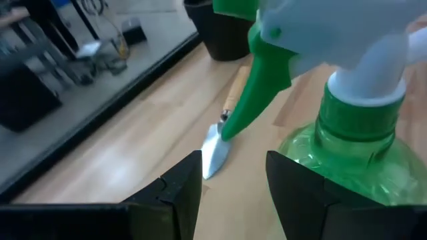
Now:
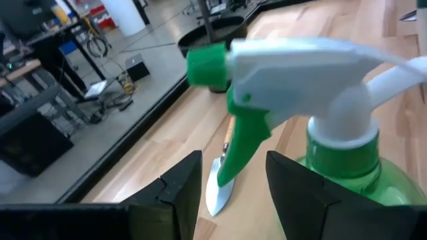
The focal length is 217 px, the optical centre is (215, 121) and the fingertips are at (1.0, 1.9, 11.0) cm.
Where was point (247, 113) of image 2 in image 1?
[271, 54]
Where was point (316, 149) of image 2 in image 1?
[332, 107]
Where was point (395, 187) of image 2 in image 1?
[401, 164]
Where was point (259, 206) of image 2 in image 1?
[254, 172]
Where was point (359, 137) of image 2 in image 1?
[384, 95]
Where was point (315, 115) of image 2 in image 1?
[342, 66]
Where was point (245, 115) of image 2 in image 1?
[269, 56]
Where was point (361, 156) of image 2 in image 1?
[380, 118]
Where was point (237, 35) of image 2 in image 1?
out of view
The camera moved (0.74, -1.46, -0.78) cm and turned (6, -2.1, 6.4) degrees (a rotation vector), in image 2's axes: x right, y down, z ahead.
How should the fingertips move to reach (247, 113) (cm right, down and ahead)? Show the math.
In image 1: (271, 54)
Lens distortion: small
Corrected for the turn = (271, 54) rotated by (-6, 2.1, -6.4) degrees = (271, 72)
Parallax in y = 72 - 113 = -41 px
Pixels from centre = 72 - 121 = -49 px
Depth = (focal length * move down - pixels from centre * move ahead) / parallax = (217 * (-1.46) - (-49) * (-0.78)) / (-41) = (-316.82 - 38.22) / (-41) = -355.04 / (-41) = 8.7 cm
Right of the camera = (x - centre x) * depth / focal length = (247 - 215) * 8.7 / 217 = 1.3 cm
Down from the camera = (y - centre y) * depth / focal length = (113 - 121) * 8.7 / 217 = -0.3 cm
Offset = (right, down, depth) - fingertips = (1.3, -0.3, 8.7) - (1.0, 1.9, 11.0) = (0.3, -2.2, -2.3) cm
Between the fingers? no
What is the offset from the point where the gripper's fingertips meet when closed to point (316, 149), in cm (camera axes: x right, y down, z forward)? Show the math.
In image 1: (332, 107)
Lens distortion: small
Corrected for the turn = (332, 107) rotated by (-6, 2.1, -6.4) degrees = (341, 116)
Parallax in y = 116 - 149 = -33 px
Pixels from centre = 116 - 121 = -5 px
Depth = (focal length * move down - pixels from centre * move ahead) / parallax = (217 * (-1.46) - (-5) * (-0.78)) / (-33) = (-316.82 - 3.9) / (-33) = -320.72 / (-33) = 9.7 cm
Right of the camera = (x - centre x) * depth / focal length = (316 - 215) * 9.7 / 217 = 4.5 cm
Down from the camera = (y - centre y) * depth / focal length = (149 - 121) * 9.7 / 217 = 1.3 cm
Offset = (right, down, depth) - fingertips = (4.5, 1.3, 9.7) - (1.0, 1.9, 11.0) = (3.5, -0.6, -1.3) cm
Between the fingers? maybe
